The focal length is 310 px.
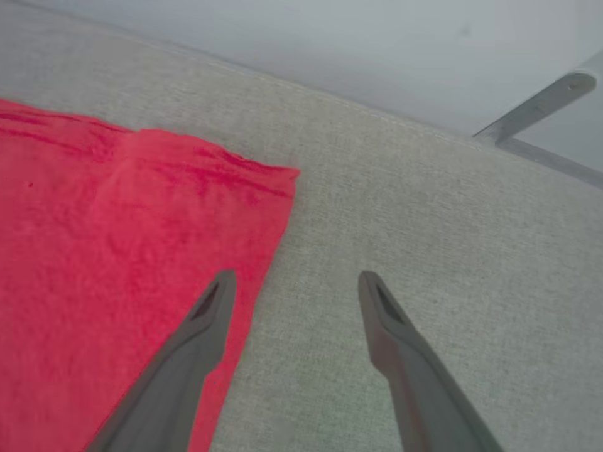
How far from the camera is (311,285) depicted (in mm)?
186

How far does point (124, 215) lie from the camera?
6.99 inches

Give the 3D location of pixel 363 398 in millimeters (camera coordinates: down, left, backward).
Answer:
(102, -36, -182)

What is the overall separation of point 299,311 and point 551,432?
0.627ft

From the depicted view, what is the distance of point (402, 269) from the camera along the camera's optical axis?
7.85 inches

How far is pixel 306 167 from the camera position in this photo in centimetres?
20.3

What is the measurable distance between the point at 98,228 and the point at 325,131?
15.3cm

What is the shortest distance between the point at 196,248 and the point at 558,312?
0.248 meters

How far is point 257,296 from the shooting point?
0.180 metres

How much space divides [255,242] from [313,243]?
1.40 inches

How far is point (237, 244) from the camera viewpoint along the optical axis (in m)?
0.188

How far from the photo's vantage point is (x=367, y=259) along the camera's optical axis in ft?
0.642

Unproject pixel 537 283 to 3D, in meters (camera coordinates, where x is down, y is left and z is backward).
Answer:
(0.040, -0.164, -0.215)

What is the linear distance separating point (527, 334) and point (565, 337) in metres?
0.030

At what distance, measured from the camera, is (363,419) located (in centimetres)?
18.0

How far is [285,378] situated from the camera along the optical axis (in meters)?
0.175

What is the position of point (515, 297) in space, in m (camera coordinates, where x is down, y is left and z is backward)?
(0.049, -0.146, -0.212)

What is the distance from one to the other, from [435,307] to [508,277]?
0.197 feet
